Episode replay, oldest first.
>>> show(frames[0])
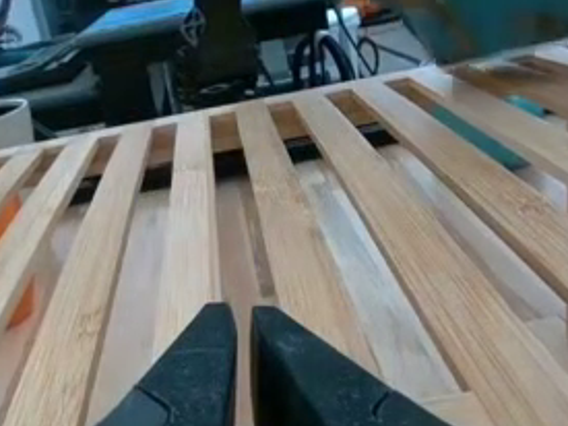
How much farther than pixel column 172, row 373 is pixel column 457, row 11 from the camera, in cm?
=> 23.4 cm
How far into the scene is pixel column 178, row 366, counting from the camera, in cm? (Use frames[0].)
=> 7.9 cm
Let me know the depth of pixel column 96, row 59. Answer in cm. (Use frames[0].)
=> 97.6 cm
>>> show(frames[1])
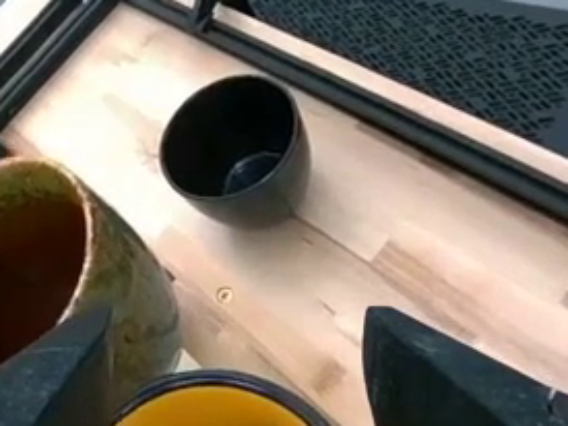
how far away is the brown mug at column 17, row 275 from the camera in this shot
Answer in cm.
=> 29.3 cm
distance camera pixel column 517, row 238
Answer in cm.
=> 49.3 cm
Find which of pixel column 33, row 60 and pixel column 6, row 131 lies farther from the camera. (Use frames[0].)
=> pixel column 33, row 60
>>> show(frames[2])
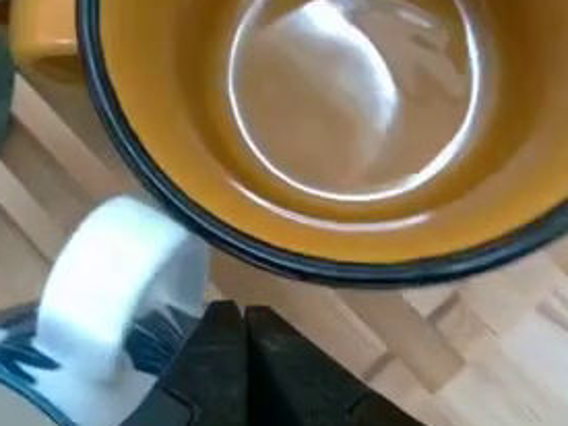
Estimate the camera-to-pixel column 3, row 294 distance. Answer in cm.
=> 22.8 cm
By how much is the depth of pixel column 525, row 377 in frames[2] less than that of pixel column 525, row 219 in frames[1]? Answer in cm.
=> 11.3 cm
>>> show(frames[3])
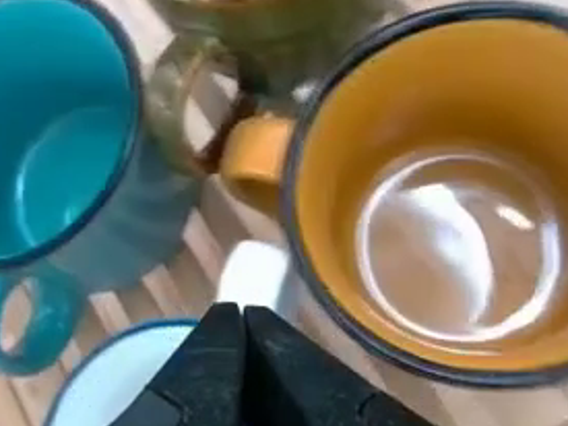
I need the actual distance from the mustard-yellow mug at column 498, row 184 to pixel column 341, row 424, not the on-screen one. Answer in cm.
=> 21.3 cm
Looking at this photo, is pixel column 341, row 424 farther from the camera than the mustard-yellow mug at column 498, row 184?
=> no
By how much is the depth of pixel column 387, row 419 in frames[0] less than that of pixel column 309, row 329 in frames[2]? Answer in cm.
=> 15.4 cm
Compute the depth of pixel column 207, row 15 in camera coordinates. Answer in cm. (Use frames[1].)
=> 64.3 cm
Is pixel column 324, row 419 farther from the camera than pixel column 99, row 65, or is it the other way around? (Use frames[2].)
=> pixel column 99, row 65
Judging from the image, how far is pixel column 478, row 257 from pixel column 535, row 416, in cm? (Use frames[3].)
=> 6.5 cm
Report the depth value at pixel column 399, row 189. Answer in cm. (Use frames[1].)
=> 53.6 cm
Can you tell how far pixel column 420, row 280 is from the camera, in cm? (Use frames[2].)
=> 11.7 cm
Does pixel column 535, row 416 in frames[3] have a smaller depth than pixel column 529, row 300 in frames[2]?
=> no
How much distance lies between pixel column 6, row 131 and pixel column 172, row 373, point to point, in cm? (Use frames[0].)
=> 55.5 cm
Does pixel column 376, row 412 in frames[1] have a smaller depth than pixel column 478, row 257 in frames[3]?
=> yes
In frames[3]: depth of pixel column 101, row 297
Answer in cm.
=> 30.7 cm
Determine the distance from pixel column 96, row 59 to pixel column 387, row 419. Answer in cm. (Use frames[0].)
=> 98.6 cm
